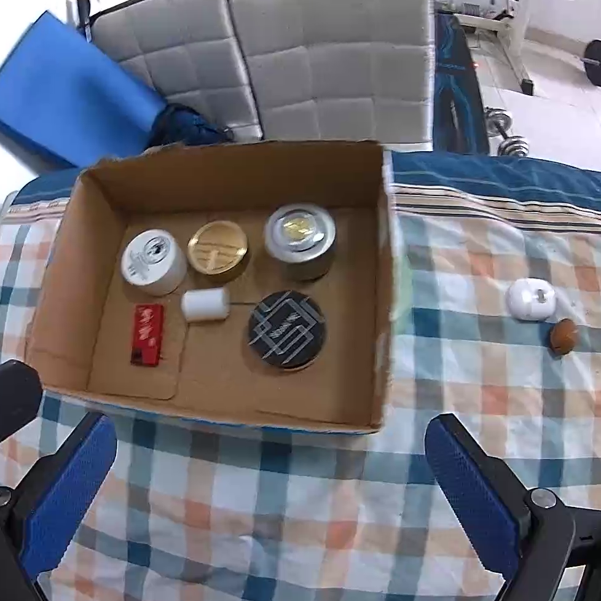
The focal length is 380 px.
Dragging the white case at (529, 298) to the right in the image: toward the centre or away from the centre?
(a) away from the centre
(b) toward the centre
Answer: (a)
If the red flat pack must end up exactly halfway across the photo, which way does it travel, right or left?
(a) left
(b) right
Answer: (b)
